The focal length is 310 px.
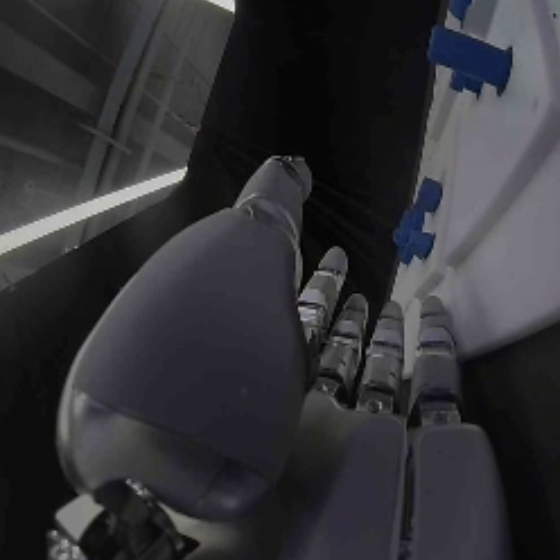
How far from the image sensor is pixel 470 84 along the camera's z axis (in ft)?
0.44

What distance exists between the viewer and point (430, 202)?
0.19m

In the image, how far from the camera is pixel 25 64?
139.2 centimetres

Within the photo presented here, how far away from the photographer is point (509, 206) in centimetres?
9.4

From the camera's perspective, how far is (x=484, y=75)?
3.93 inches
